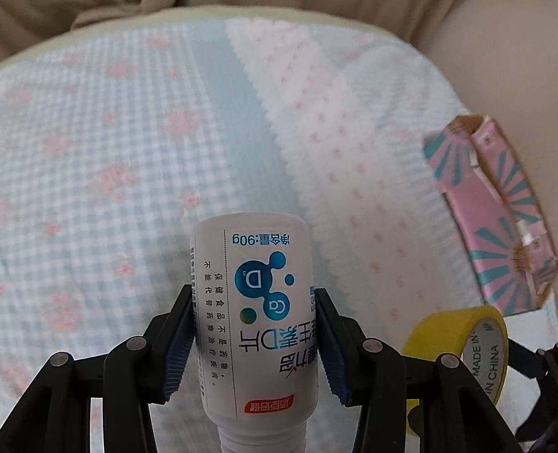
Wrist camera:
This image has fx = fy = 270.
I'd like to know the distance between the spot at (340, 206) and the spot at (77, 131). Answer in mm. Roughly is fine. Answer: Approximately 355 millimeters.
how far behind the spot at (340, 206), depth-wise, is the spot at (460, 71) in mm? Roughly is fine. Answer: It's 318 millimeters deeper.
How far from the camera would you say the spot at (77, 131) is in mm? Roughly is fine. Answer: It's about 267 millimeters away.
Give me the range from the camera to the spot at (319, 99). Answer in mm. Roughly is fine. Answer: That's 396 millimeters.
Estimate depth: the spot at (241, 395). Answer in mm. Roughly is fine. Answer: I'd estimate 88 millimeters.
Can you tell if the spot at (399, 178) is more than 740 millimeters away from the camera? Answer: no
